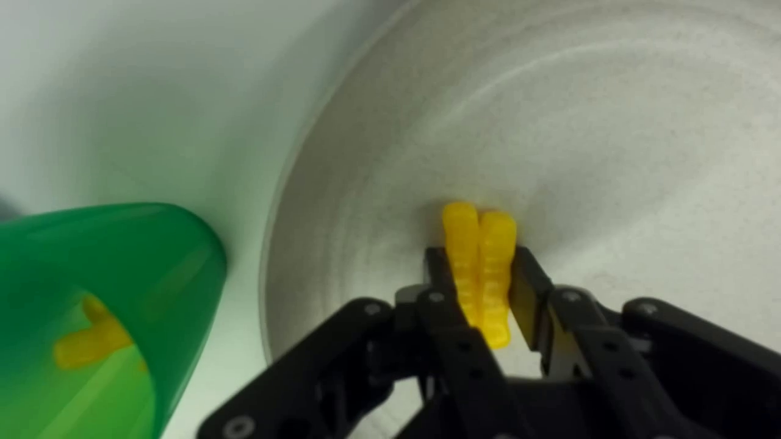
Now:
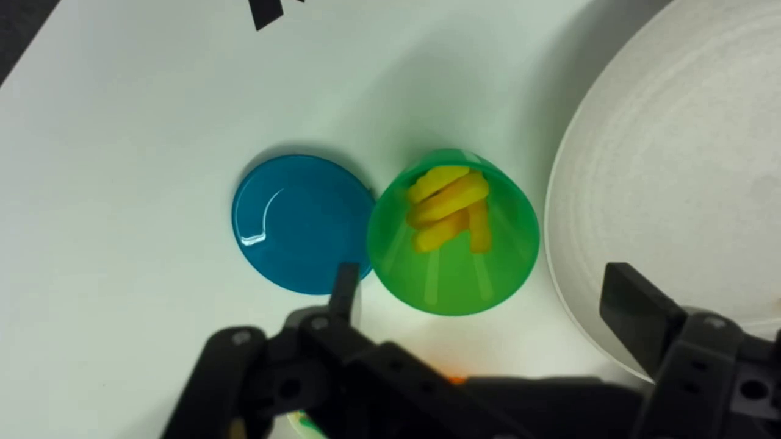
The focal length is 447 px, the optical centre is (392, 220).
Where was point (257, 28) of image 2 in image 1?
out of view
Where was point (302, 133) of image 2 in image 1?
out of view
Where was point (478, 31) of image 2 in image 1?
[183, 28]
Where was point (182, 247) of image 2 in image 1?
out of view
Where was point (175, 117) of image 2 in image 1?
out of view
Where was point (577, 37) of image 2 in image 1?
[331, 52]
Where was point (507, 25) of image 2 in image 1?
[227, 24]
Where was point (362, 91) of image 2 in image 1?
[17, 104]
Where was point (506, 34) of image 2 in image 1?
[227, 37]
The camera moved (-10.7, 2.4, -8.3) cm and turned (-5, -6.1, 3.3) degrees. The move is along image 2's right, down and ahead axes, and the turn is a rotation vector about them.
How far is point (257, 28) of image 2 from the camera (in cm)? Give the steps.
In image 1: out of view, so can't triangulate
Depth ≈ 25.3 cm
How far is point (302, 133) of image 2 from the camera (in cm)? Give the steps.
In image 1: out of view, so can't triangulate
Depth ≈ 27.4 cm
